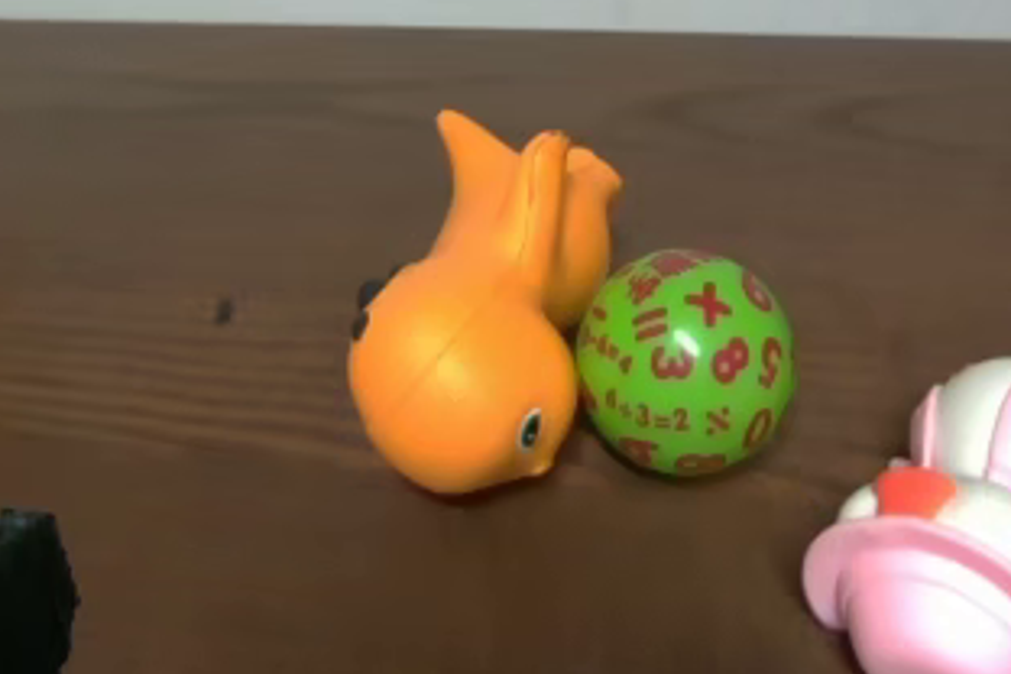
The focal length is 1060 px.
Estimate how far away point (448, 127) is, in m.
0.399
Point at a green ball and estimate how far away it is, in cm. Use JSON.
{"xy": [682, 335], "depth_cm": 29.6}
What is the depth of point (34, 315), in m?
0.411
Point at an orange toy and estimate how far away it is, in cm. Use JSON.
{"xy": [458, 361], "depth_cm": 29.5}
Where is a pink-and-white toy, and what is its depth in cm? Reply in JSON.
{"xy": [925, 571], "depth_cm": 24.4}
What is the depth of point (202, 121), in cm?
55.4
